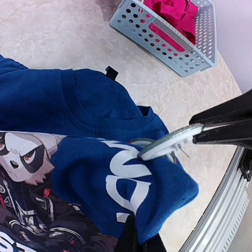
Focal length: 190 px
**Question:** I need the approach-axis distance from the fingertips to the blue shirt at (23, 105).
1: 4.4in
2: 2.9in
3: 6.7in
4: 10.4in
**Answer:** 1

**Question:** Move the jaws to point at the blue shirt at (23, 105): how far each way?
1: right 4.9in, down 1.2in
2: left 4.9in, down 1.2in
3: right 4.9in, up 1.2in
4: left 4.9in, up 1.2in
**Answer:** 4

